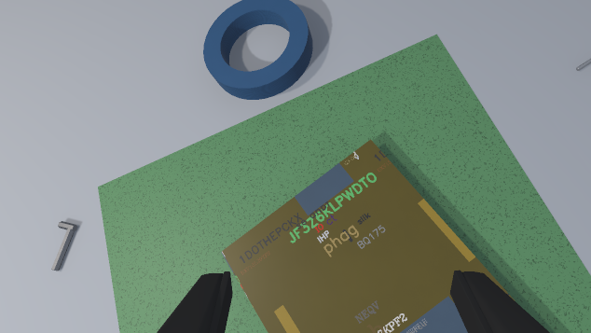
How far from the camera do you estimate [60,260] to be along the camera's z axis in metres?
0.423

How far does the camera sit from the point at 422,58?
404 mm

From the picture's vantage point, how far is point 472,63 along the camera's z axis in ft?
1.279

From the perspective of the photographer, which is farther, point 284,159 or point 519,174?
point 284,159

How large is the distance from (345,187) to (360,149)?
1.46 inches

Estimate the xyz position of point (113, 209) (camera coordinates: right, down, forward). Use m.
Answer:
(-0.190, 0.045, 0.433)

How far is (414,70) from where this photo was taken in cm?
40.2

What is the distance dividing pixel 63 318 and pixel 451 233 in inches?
14.54

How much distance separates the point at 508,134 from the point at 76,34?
521 mm

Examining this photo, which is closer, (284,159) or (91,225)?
(284,159)

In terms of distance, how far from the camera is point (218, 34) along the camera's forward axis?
0.447 metres

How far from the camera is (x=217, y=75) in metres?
0.429

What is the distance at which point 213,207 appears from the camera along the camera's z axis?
0.405 metres

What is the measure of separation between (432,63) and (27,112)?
1.565 feet

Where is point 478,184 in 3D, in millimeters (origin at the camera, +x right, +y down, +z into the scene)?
(155, 15, 351)

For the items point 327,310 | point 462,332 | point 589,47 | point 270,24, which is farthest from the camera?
point 270,24

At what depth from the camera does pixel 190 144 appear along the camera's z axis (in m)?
0.437

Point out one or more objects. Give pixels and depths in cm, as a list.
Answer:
- hex key [64, 243]: 42.6 cm
- book [354, 256]: 34.3 cm
